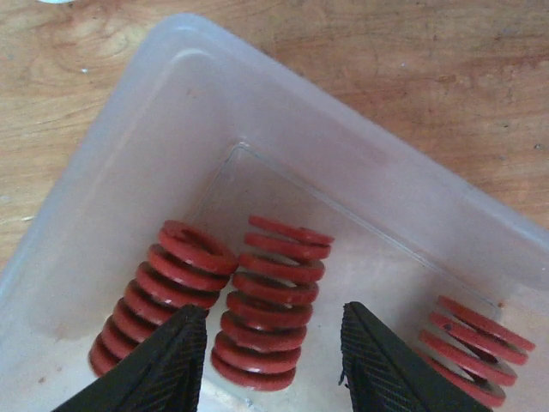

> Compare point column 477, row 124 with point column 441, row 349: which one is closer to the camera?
point column 441, row 349
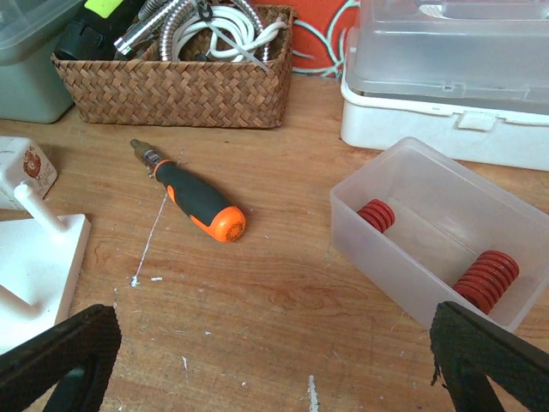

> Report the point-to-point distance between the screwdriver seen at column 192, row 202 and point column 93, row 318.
22.4cm
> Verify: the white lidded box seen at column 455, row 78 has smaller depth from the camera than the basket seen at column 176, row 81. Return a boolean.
true
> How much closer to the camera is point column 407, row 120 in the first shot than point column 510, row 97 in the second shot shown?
17.8cm
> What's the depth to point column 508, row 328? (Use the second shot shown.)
19.1cm
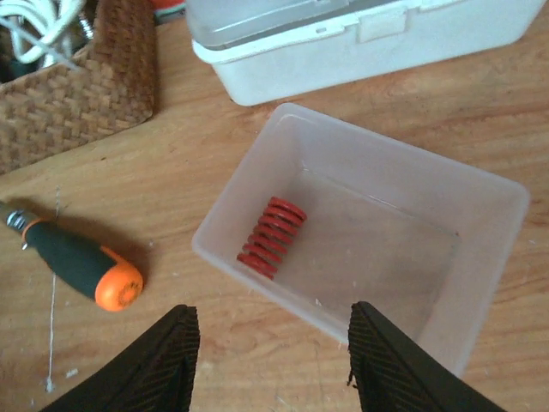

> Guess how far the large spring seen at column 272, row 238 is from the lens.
23.1cm
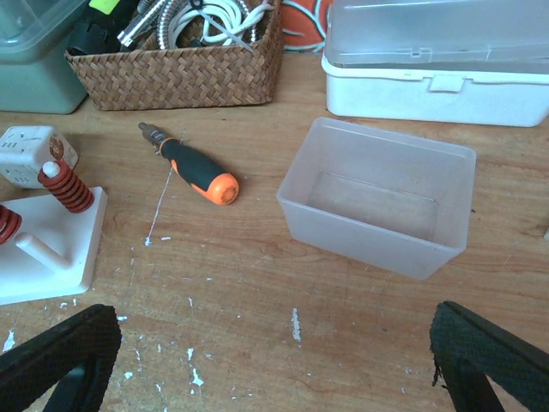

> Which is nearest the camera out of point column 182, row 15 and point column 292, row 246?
point column 292, row 246
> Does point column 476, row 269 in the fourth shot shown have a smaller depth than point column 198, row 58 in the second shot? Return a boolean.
true
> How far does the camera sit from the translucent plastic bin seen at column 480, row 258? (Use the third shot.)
17.2cm
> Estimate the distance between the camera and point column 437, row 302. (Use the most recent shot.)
28.1cm
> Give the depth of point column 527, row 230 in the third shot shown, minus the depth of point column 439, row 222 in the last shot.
-10.0cm
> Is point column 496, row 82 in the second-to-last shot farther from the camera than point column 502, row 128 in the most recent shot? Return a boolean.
false
